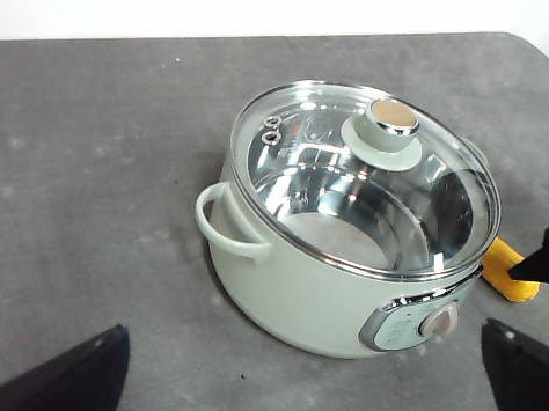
is the pot over 10 cm wide
True or false?
True.

What's the z-distance of the pot from the camera? Tell me briefly.
Depth: 58.1 cm.

